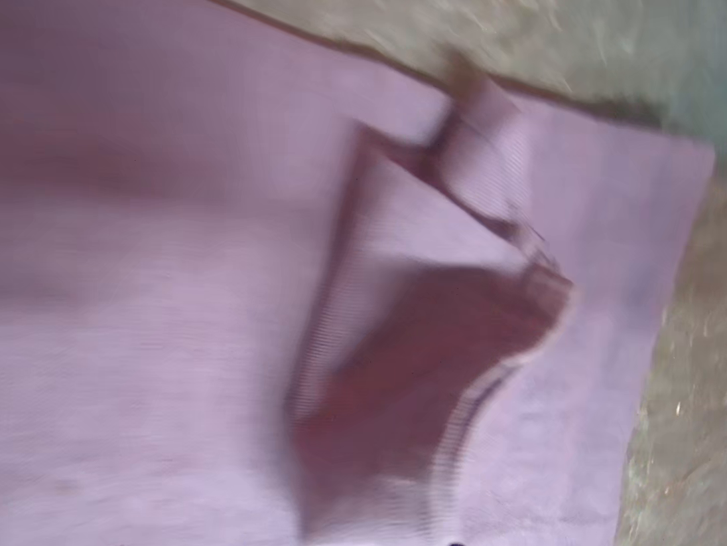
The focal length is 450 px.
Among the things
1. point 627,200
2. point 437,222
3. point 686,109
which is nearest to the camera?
point 437,222

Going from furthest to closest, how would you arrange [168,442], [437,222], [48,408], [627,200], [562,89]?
1. [627,200]
2. [562,89]
3. [437,222]
4. [168,442]
5. [48,408]

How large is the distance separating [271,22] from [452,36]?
0.083 meters

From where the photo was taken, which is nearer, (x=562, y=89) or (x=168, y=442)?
(x=168, y=442)

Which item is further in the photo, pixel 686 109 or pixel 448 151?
pixel 686 109

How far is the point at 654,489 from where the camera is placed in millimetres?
370

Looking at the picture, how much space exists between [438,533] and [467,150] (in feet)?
0.432

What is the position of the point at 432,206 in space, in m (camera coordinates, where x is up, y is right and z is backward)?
(0.022, 0.023, -0.175)

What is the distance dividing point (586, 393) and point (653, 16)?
193 mm

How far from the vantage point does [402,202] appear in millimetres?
172

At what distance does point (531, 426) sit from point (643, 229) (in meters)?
0.129

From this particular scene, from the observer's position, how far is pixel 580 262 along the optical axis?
0.260 metres

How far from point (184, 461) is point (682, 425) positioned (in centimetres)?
37.7

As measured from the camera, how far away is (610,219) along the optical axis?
0.275 m

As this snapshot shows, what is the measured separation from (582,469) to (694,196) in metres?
0.171

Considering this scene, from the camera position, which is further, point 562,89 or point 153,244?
point 562,89

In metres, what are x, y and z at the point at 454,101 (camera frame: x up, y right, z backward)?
(0.068, 0.037, -0.212)

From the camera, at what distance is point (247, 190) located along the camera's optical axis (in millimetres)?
161

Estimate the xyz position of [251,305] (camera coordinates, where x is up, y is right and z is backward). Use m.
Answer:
(-0.011, -0.042, -0.162)

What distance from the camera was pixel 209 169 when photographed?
0.154 meters

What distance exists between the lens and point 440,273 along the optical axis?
0.579ft

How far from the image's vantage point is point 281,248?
16.8 cm

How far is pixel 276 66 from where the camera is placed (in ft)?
0.541
